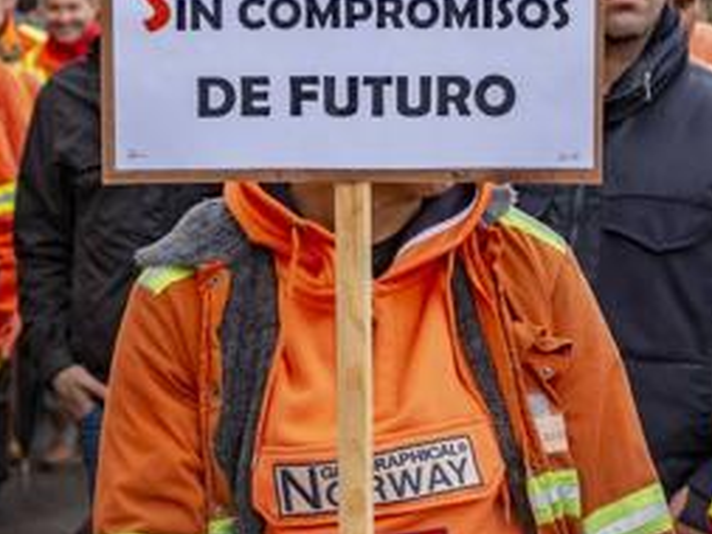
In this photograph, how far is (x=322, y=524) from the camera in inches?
154

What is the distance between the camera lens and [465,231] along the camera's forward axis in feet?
13.1

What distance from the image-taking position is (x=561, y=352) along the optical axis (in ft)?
13.2

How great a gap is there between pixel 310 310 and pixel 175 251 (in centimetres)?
20

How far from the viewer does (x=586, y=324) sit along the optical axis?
408 centimetres

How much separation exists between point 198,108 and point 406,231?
0.37m

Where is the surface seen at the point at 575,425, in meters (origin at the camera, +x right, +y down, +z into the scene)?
(0.30, 0.22, 4.05)

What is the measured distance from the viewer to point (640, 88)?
5.34 meters

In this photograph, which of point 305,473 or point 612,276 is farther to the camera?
point 612,276

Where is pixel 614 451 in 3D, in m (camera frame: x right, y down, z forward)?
(0.35, 0.25, 4.07)

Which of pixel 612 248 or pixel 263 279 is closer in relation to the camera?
pixel 263 279

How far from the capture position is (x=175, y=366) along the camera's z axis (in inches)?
157

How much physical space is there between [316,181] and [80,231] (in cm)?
332

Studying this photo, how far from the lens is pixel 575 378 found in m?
4.04

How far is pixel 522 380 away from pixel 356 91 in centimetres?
45

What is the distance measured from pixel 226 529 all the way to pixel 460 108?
635 mm

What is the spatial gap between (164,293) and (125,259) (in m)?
3.05

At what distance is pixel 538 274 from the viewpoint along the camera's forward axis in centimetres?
404

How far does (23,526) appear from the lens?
1122cm

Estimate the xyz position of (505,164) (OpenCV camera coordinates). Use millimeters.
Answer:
(195, -134, 3918)
